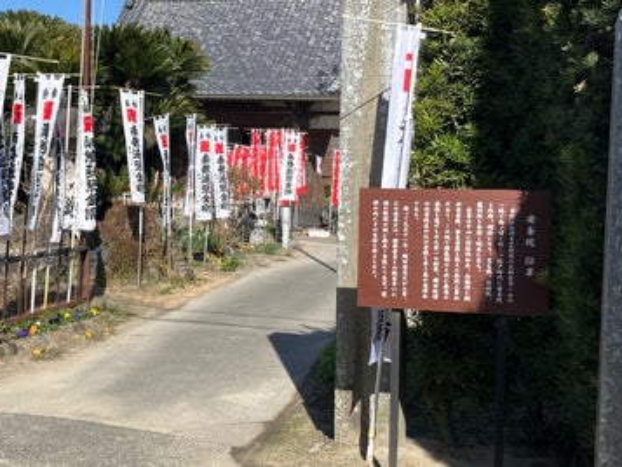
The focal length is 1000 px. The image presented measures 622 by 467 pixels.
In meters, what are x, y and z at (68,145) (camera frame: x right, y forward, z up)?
(-3.33, 13.58, 1.21)

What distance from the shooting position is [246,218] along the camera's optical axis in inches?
852

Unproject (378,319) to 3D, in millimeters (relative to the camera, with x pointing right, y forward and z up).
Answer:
(430, 6468, -551)

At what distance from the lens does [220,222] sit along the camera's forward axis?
19078 millimetres

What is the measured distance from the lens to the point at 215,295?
48.5ft

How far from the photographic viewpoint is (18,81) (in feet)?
33.7

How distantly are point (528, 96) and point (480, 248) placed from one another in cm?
159

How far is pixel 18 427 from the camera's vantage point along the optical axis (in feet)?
23.5

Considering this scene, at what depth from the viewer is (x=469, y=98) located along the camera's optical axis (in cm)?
681

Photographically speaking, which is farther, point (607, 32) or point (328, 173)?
point (328, 173)

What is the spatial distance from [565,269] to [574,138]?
79 centimetres

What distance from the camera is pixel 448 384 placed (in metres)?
6.85

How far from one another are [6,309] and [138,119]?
3925mm

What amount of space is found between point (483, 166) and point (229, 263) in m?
11.1

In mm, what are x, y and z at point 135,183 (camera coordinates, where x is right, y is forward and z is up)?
(-2452, 13819, 693)

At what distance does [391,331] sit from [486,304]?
792 millimetres

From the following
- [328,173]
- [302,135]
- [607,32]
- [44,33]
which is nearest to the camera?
[607,32]

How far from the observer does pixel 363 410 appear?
6.90m

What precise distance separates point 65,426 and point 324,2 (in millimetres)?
22630

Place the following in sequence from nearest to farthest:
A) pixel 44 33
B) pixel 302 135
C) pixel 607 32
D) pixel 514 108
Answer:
pixel 607 32 → pixel 514 108 → pixel 44 33 → pixel 302 135

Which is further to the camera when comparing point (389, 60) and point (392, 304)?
point (389, 60)

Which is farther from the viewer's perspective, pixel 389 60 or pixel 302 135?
pixel 302 135

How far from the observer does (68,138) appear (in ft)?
43.6
